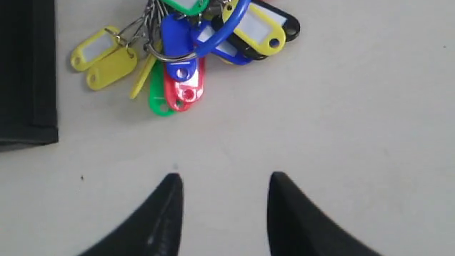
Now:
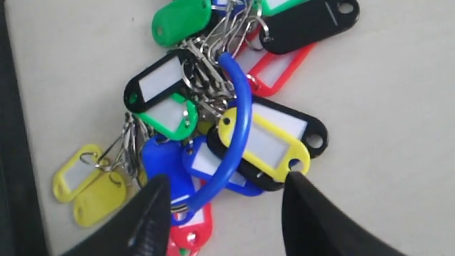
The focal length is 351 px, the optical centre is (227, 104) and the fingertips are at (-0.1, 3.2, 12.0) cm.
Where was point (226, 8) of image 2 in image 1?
out of view
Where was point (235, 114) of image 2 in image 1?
[237, 1]
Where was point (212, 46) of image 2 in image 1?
out of view
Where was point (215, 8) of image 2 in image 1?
out of view
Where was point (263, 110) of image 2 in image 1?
[256, 6]
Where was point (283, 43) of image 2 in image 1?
out of view
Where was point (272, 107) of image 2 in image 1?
[263, 6]
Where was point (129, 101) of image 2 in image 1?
out of view
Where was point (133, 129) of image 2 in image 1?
[153, 11]
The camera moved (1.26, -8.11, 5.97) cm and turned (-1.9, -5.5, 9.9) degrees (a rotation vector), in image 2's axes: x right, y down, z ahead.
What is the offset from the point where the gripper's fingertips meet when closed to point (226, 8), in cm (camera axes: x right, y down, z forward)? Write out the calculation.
Same point in image 1: out of view, so can't triangulate
Depth by eye ≈ 17.5 cm
Right of the camera = (x - centre x) · depth / focal length = (226 - 227) · 17.5 / 351 = 0.0 cm
Down from the camera = (y - centre y) · depth / focal length = (8 - 104) · 17.5 / 351 = -4.8 cm
Offset = (right, down, depth) - fingertips = (0.0, -4.8, 17.5) - (-0.1, 3.2, 12.0) = (0.1, -8.0, 5.5) cm
If I closed now, would that point be between the fingertips? no
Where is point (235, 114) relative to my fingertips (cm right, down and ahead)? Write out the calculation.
Same point in image 1: (237, 1)
Lens distortion: small
Corrected for the turn = (237, 1) rotated by (1.9, 5.5, -9.9) degrees = (252, -15)
Disparity in y = -15 - 114 = -129 px
Pixels from centre = -15 - 104 = -119 px
Depth = (focal length · move down - pixels from centre · move ahead) / disparity = (351 · (-8.11) - (-119) · 5.97) / (-129) = (-2846.61 - (-710.43)) / (-129) = -2136.18 / (-129) = 16.6 cm
Right of the camera = (x - centre x) · depth / focal length = (235 - 227) · 16.6 / 351 = 0.4 cm
Down from the camera = (y - centre y) · depth / focal length = (114 - 104) · 16.6 / 351 = 0.5 cm
Offset = (right, down, depth) - fingertips = (0.4, 0.5, 16.6) - (-0.1, 3.2, 12.0) = (0.5, -2.7, 4.6) cm
If I closed now, would that point be between the fingertips? no
